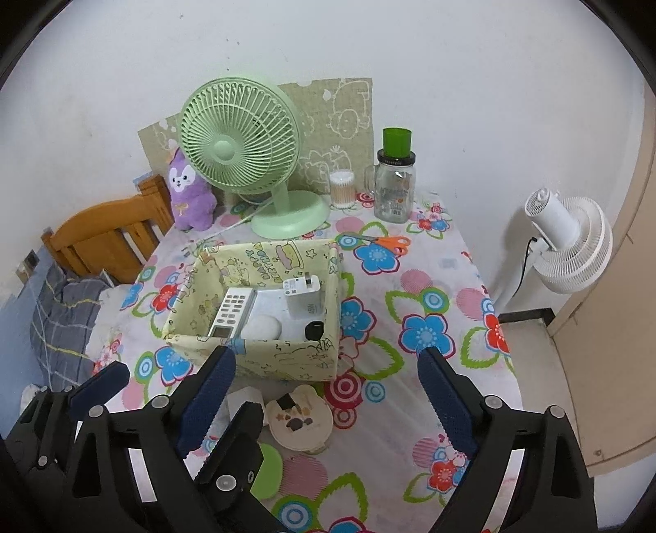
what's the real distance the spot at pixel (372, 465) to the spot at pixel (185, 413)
Close to 9.7 inches.
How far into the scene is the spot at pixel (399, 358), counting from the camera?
It's roughly 12.2 inches from the lens.
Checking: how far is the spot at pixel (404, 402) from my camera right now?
It's roughly 10.6 inches from the lens.
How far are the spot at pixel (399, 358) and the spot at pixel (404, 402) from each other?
Estimated: 2.4 inches.
